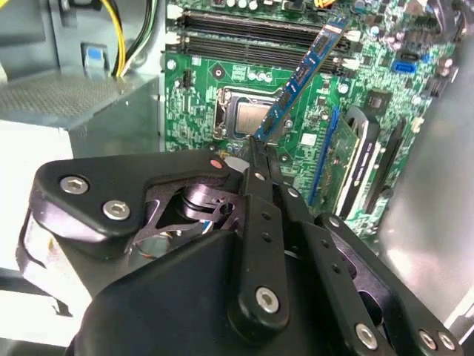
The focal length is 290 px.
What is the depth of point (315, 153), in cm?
29.8
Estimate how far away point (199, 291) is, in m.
0.068
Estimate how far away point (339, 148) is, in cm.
24.8
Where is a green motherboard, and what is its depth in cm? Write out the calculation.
Position in the image: (232, 53)
Opposite edges: (167, 20), (418, 132)
Span in pixels = sqrt((418 - 167)^2 + (132 - 20)^2) = 275 px
Real span: about 24.5 cm
Distance = focal length * real span / span in pixels = 290 * 24.5 / 275 = 25.8 cm
